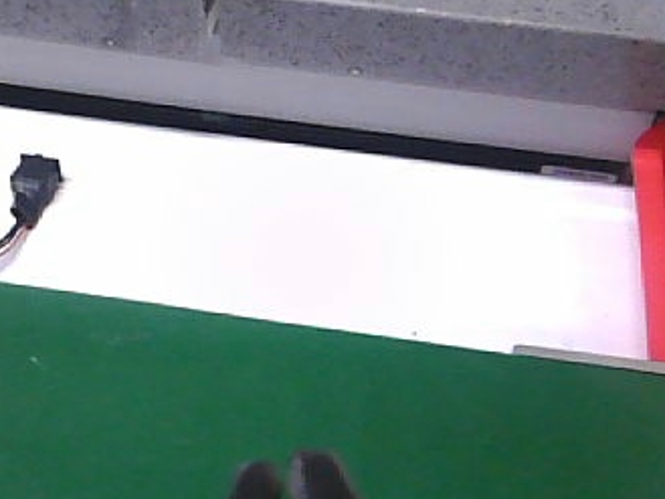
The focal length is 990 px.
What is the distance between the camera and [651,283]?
438mm

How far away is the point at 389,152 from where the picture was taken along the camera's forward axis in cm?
53.5

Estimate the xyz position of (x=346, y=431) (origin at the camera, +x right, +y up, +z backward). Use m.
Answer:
(0.005, -0.061, -0.334)

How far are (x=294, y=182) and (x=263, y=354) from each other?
17.8 centimetres

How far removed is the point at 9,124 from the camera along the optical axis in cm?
53.5

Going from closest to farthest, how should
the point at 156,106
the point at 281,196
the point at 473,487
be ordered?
the point at 473,487 → the point at 281,196 → the point at 156,106

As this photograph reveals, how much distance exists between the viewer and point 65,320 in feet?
1.174

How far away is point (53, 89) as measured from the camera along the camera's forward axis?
0.545 meters

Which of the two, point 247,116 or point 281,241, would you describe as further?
point 247,116

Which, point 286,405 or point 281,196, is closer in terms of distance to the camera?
point 286,405

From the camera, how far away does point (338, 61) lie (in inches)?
18.99

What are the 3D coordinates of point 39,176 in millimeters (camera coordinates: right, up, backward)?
(-147, 36, -492)

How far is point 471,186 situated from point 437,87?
0.183 ft

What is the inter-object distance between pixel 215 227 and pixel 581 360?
0.204 metres

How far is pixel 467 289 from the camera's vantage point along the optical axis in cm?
47.3

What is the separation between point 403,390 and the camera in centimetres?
34.5

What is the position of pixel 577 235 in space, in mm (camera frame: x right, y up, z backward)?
(120, 7, -500)

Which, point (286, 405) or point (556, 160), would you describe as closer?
point (286, 405)

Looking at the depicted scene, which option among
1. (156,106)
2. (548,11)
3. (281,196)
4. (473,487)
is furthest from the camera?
(156,106)

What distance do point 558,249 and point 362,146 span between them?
117 millimetres

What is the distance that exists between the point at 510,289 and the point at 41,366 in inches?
8.96

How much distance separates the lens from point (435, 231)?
19.55 inches

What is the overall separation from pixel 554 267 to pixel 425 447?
180mm
